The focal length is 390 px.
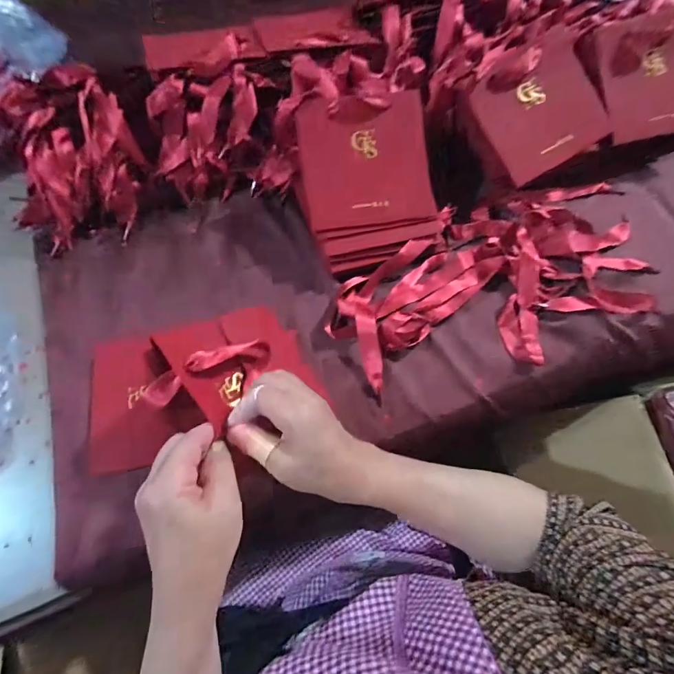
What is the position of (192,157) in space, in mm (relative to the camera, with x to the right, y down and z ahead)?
(-176, -218, 471)

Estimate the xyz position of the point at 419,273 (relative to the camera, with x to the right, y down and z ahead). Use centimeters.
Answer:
(9.6, -7.4, 45.3)

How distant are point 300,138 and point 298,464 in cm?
34.2

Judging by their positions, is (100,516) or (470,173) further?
(470,173)

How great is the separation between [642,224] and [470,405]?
356mm

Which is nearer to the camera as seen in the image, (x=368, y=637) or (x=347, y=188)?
(x=368, y=637)

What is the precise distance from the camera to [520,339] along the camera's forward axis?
42.7 cm

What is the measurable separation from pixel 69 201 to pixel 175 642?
1.482 ft

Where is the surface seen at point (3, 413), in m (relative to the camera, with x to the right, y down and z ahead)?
(-0.343, 0.079, 0.398)

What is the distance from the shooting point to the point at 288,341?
42.9cm

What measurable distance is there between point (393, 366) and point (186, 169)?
1.144ft

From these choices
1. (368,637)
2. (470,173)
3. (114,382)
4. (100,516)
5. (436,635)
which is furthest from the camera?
(470,173)

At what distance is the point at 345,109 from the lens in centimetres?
42.7

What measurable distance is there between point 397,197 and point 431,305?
0.421ft

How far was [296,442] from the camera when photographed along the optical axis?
29.0 cm

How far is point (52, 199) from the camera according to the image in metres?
0.437

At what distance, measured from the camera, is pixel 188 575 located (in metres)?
0.241

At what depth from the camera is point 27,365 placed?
16.84 inches

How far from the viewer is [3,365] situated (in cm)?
42.0

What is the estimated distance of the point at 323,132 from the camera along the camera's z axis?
1.397ft

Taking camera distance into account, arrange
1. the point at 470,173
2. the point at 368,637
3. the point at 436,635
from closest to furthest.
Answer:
the point at 436,635
the point at 368,637
the point at 470,173

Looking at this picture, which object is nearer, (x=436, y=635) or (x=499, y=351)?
(x=436, y=635)

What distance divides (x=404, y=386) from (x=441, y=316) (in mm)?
90
